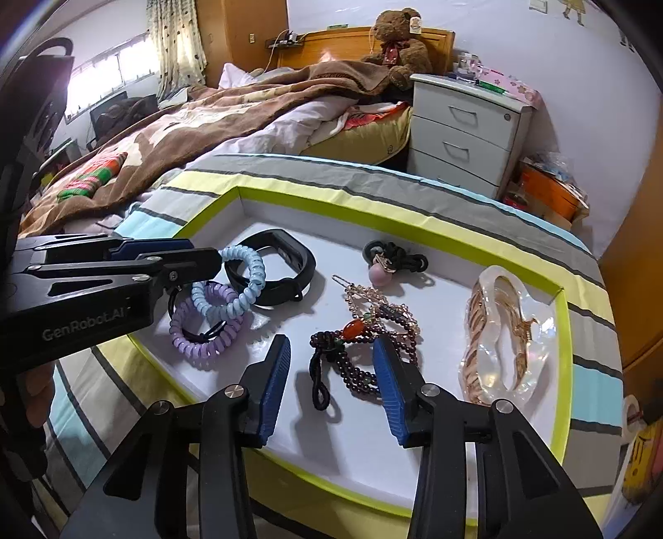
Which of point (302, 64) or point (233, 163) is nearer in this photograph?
point (233, 163)

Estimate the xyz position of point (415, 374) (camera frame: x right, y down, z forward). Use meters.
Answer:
(0.032, 0.036, 0.088)

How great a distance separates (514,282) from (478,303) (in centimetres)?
3.0

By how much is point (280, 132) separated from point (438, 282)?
55.6 cm

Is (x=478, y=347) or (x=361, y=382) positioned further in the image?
(x=361, y=382)

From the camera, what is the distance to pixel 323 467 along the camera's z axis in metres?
0.099

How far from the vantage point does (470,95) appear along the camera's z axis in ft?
1.813

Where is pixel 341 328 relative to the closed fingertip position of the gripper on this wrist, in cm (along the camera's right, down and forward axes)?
(0.6, -0.7, 2.0)

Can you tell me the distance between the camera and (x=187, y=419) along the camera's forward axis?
6.6 cm

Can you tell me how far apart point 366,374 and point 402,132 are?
0.938 metres

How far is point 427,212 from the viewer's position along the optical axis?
0.222 meters

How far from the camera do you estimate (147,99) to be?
141.3 centimetres

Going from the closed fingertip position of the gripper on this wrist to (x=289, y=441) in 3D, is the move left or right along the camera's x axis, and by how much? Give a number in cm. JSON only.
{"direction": "left", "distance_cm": 2.1}

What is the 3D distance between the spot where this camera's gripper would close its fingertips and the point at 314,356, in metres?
0.010

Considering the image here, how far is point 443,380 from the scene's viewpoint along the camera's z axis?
124 mm

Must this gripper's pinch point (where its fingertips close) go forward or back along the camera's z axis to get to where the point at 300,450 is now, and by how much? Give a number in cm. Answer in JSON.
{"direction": "back", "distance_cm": 2.4}

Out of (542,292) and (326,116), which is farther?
(326,116)

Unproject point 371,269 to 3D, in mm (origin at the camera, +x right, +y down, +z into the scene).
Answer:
(26, -6, 163)

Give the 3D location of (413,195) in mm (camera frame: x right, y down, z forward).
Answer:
(85, -84, 239)

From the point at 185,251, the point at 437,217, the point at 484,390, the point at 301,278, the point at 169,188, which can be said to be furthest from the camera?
the point at 169,188

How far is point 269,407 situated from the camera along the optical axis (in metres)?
0.077

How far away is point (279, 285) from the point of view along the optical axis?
14.8 cm

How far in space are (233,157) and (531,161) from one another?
1.123 metres

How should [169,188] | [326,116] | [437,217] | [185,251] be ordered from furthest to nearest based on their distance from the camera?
[326,116]
[169,188]
[437,217]
[185,251]

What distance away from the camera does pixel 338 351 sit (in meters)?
0.127

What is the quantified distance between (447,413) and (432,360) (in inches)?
2.81

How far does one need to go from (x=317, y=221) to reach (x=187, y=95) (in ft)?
8.189
